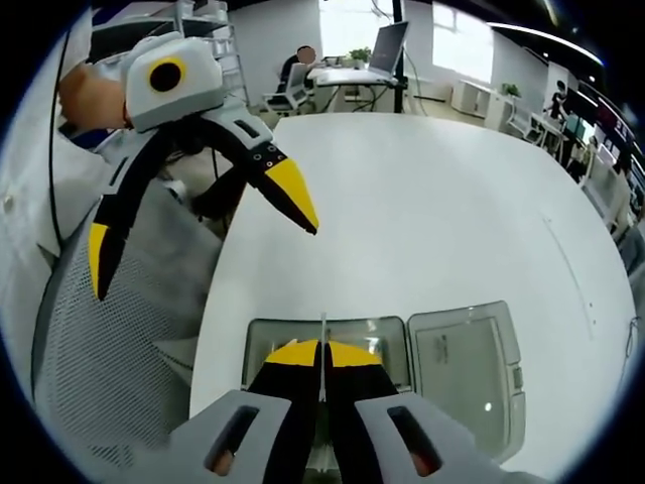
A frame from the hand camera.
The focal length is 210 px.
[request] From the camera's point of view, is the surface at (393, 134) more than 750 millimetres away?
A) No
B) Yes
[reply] A)
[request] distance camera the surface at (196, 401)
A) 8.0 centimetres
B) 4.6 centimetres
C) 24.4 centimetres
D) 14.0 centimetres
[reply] D)
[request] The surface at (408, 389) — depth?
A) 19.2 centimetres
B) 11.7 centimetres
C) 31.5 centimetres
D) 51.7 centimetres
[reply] B)
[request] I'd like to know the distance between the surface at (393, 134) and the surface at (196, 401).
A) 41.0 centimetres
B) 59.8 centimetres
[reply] B)
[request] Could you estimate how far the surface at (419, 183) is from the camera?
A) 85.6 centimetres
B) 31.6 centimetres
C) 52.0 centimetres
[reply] B)
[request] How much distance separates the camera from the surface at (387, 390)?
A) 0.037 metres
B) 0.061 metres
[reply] B)
